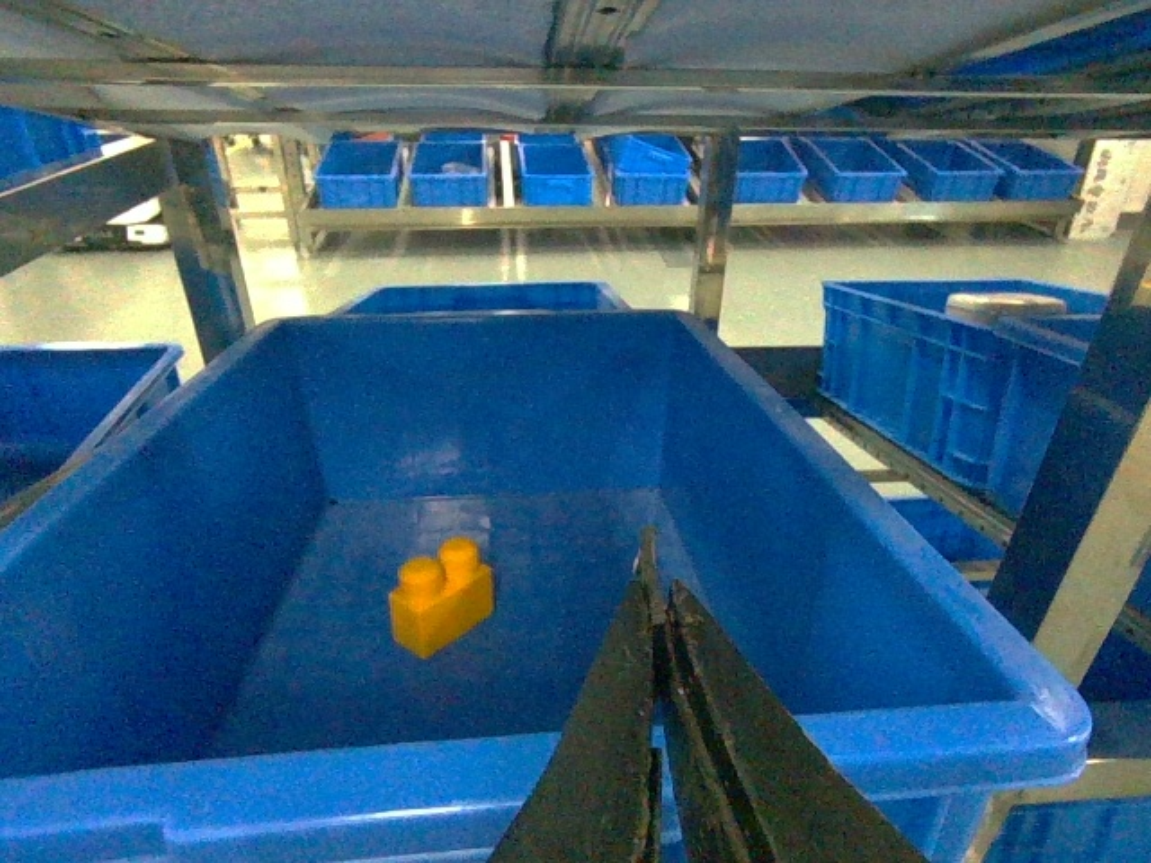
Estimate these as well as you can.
Width-wise, the yellow block comes in at 7.2 centimeters.
From the yellow block at 445,594 to the blue bin at 213,700 it is 14.3 centimeters.
The yellow block appears at a camera distance of 46.8 centimeters.
